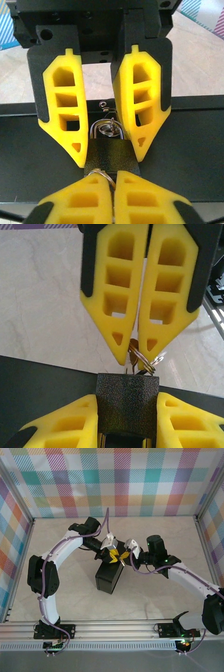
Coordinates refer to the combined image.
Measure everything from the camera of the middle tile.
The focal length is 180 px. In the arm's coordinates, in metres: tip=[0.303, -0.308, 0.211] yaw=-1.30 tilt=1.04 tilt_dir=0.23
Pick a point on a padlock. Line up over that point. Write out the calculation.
Padlock: pixel (127, 399)
Going straight down, the gripper lands at: (127, 406)
Gap right in the picture ≈ -0.001 m
Gap up in the picture ≈ 0.000 m
Picture right, in the arm's axes = (cos(yaw), sin(yaw)) = (cos(-1.30), sin(-1.30)) = (0.267, -0.964)
Picture up, in the arm's axes = (-sin(yaw), cos(yaw)) = (0.964, 0.267)
Move = gap right * picture right + gap up * picture up = -0.001 * (0.267, -0.964) + 0.000 * (0.964, 0.267) = (0.000, 0.001) m
Goal = tip + move = (0.303, -0.308) + (0.000, 0.001) = (0.303, -0.307) m
Length of the move = sqrt(0.000^2 + 0.001^2) = 0.001 m
Lined up before the move (within 0.02 m)? 0.001 < 0.02, so yes
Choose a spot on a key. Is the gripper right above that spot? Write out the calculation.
Key: pixel (133, 358)
Going straight down, the gripper lands at: (127, 406)
Gap right in the picture ≈ 0.001 m
Gap up in the picture ≈ 0.018 m
Picture right, in the arm's axes = (cos(yaw), sin(yaw)) = (cos(-1.30), sin(-1.30)) = (0.267, -0.964)
Picture up, in the arm's axes = (-sin(yaw), cos(yaw)) = (0.964, 0.267)
Move = gap right * picture right + gap up * picture up = 0.001 * (0.267, -0.964) + 0.018 * (0.964, 0.267) = (0.018, 0.004) m
Goal = tip + move = (0.303, -0.308) + (0.018, 0.004) = (0.321, -0.304) m
Length of the move = sqrt(0.018^2 + 0.004^2) = 0.018 m
Lined up (within 0.02 m)? 0.018 < 0.02, so yes
